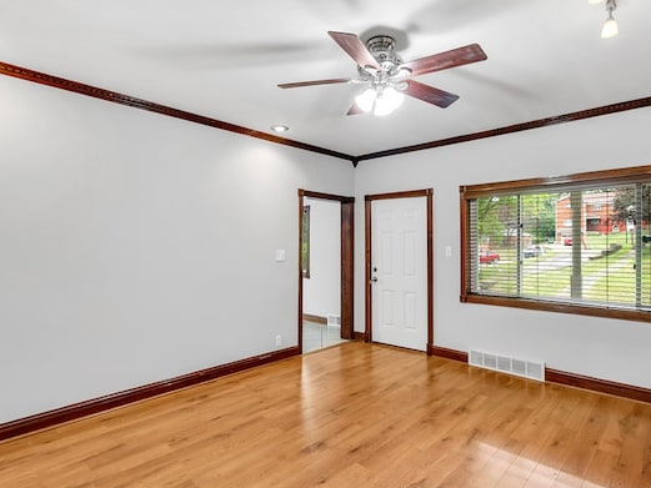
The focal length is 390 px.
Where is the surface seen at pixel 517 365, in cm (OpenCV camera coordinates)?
(197, 124, 393)

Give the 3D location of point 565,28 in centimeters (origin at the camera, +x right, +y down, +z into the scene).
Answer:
(138, -124, 221)

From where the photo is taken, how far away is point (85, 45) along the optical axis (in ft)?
8.25

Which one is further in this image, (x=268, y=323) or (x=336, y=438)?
(x=268, y=323)

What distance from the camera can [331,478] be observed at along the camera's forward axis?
226cm

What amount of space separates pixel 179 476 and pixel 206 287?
1.84 m

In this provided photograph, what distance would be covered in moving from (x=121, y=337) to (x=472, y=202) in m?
3.77

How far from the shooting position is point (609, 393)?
3.40m

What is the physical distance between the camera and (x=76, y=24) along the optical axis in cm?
228

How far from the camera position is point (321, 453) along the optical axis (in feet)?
8.28

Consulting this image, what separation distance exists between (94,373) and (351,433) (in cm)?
207

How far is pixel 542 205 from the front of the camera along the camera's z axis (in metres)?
3.90

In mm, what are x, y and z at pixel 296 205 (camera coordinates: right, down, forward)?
(-338, -463, 4705)

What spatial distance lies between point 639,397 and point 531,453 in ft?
5.09

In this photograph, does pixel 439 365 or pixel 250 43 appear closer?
pixel 250 43

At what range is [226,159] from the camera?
13.3 ft

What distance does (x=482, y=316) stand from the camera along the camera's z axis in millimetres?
4231

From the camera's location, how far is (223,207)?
402 cm

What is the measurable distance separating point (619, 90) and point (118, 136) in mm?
4096

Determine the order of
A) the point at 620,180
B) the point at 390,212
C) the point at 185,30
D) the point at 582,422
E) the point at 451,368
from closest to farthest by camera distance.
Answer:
the point at 185,30 → the point at 582,422 → the point at 620,180 → the point at 451,368 → the point at 390,212

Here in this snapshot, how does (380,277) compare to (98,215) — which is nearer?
(98,215)

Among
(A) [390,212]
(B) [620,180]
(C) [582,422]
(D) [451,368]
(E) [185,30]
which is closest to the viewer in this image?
(E) [185,30]

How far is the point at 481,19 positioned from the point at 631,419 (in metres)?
3.10
